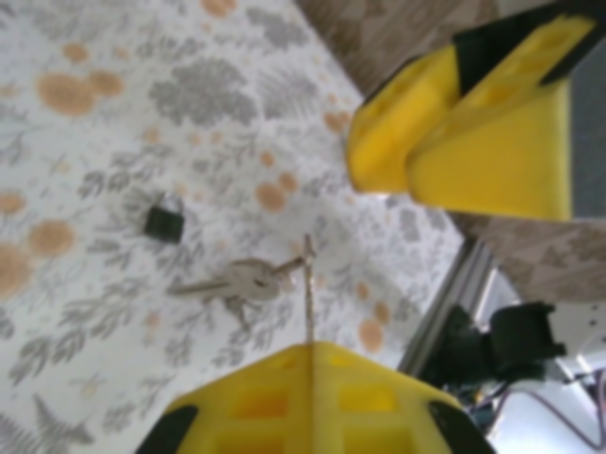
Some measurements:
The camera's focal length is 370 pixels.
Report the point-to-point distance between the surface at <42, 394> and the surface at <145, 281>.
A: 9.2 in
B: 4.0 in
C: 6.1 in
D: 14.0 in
B
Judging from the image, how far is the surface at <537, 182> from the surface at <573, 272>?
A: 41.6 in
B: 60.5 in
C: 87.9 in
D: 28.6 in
D
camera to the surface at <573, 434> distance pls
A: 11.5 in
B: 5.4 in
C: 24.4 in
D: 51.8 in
C
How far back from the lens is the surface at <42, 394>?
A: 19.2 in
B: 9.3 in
B
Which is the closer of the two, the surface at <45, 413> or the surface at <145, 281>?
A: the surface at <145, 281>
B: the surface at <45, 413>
B
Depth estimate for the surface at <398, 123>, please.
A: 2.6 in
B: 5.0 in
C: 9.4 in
B
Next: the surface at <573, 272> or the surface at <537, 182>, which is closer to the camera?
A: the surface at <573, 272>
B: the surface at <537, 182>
B
